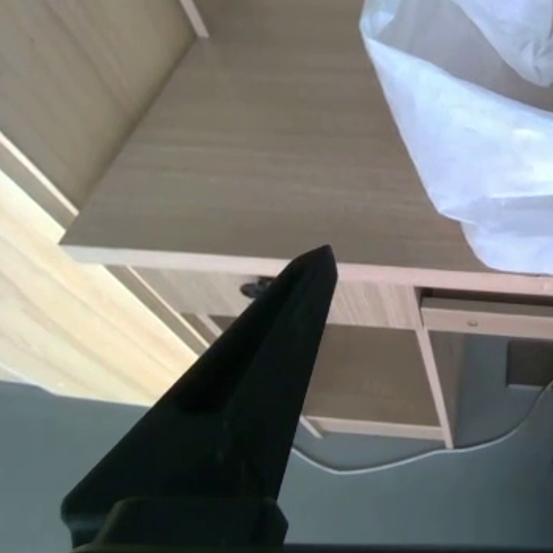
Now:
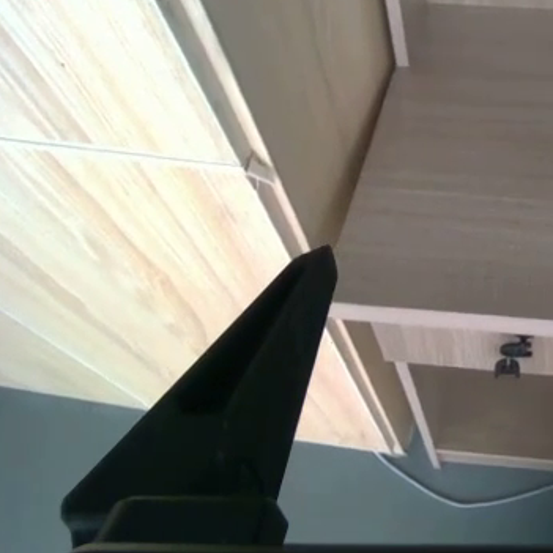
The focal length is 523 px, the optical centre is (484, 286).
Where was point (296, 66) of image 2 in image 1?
[12, 23]
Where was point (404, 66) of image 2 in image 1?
[203, 37]
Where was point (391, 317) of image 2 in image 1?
[126, 258]
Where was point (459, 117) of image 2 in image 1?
[242, 82]
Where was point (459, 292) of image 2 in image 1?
[187, 234]
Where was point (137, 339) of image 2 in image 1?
out of view
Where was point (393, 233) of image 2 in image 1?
[144, 185]
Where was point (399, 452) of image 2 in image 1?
hidden
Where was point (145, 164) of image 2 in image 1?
out of view
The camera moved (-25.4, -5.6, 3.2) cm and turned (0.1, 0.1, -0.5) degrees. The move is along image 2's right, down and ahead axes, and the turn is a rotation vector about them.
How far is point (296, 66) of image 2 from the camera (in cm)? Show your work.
Match in image 1: (12, 23)
Lens distortion: too large to triangulate
Estimated depth ~ 40.8 cm
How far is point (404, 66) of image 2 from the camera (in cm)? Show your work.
Match in image 1: (203, 37)
Lens distortion: small
Without the rotation = (203, 37) rotated by (-0.1, -0.1, 0.5) degrees = (204, 35)
Disparity in x = 204 - 404 = -200 px
Pixels from centre = 204 - 484 = -280 px
Depth = (focal length * move right - pixels from centre * move ahead) / disparity = (523 * (-25.4) - (-280) * 3.2) / (-200) = (-13284.2 - (-896)) / (-200) = -12388.2 / (-200) = 61.9 cm
